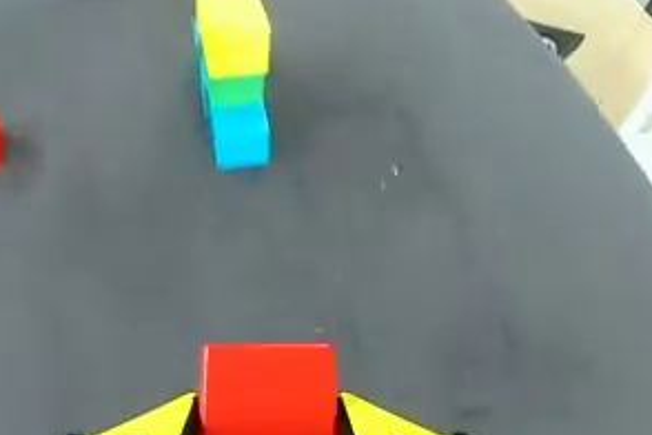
(1) How wide is the blue cube at pixel (x=238, y=125), for grasping purposes? (Unit: cm) Leave out the unit.
Solution: 3.1
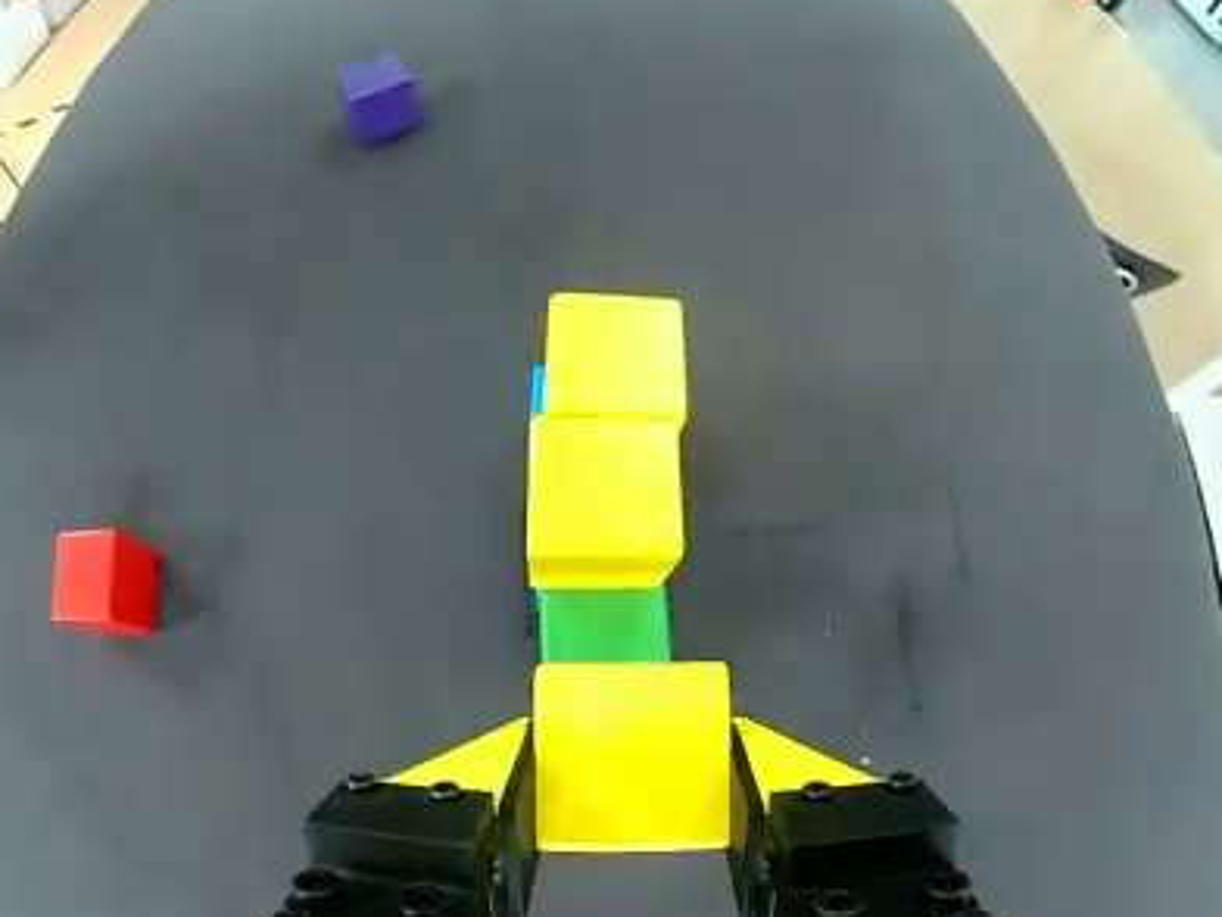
(2) How wide is the yellow cube at pixel (x=606, y=494), for grasping purposes? (Unit: cm) Leave out the unit.
Solution: 3.0
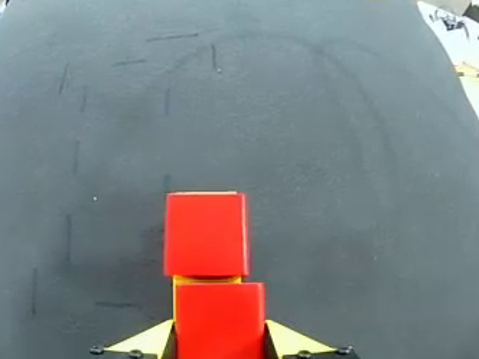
(3) How wide is the red cube at pixel (x=207, y=245), for grasping purposes? (Unit: cm) Leave out the unit.
Solution: 2.9
